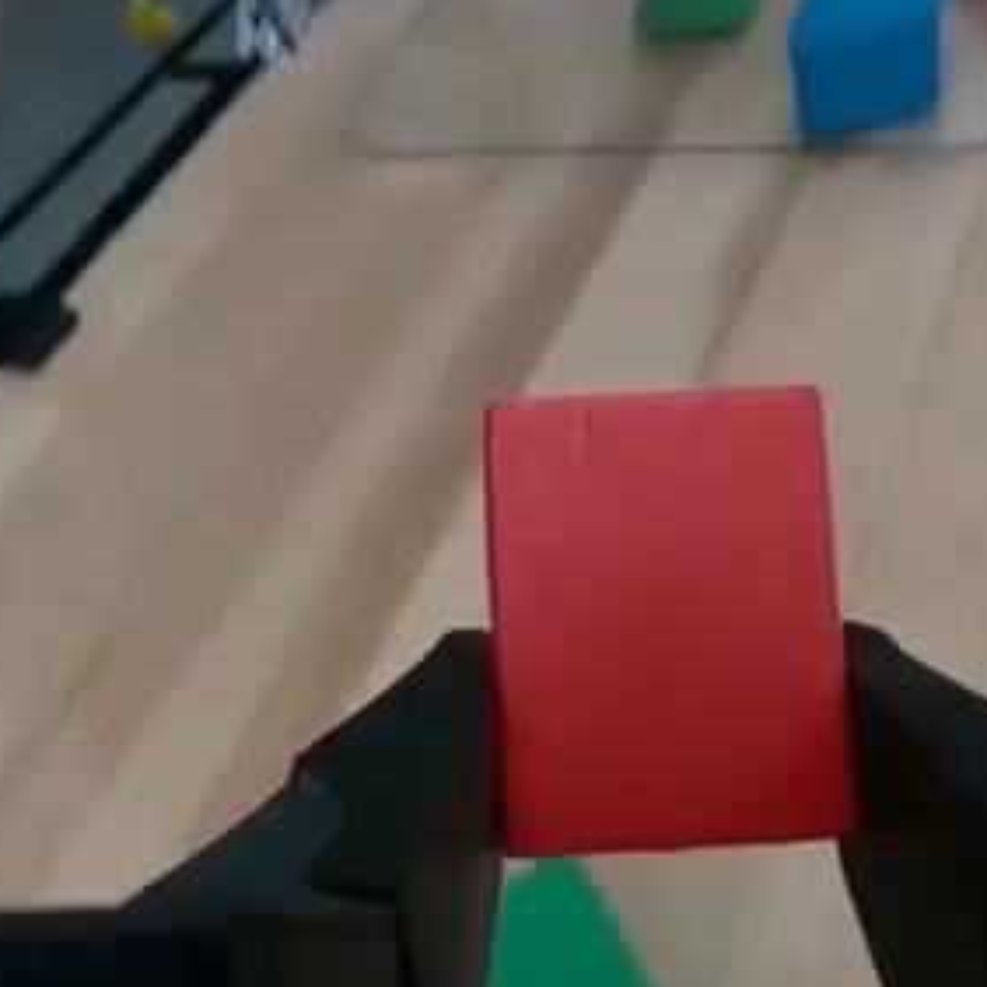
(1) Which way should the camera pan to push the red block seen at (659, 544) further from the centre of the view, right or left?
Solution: left
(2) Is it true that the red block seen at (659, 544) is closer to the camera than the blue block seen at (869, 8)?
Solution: yes
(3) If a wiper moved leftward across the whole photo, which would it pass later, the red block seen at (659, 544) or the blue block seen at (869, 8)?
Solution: the red block
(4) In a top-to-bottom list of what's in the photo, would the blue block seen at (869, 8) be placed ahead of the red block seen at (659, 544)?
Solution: yes
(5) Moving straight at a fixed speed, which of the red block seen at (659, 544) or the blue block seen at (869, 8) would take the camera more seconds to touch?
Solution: the blue block
